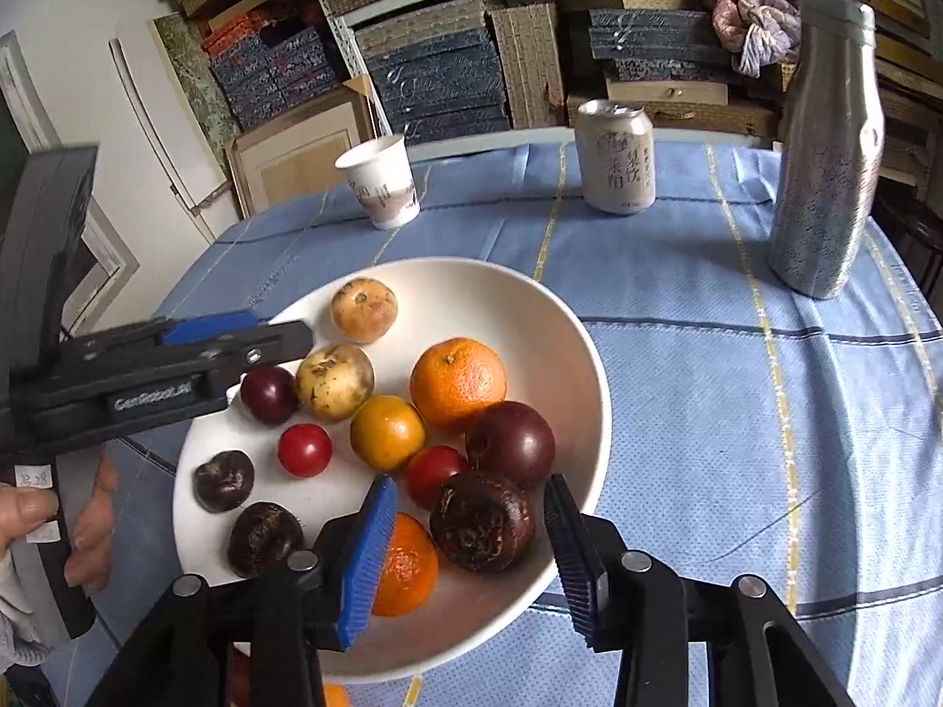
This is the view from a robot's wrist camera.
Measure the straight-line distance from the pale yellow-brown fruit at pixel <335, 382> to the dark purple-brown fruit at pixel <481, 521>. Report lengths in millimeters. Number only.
115
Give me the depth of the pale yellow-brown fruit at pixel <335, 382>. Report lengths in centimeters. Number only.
20.9
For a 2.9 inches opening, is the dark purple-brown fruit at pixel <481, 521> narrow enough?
Yes
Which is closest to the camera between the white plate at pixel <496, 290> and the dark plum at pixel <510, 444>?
dark plum
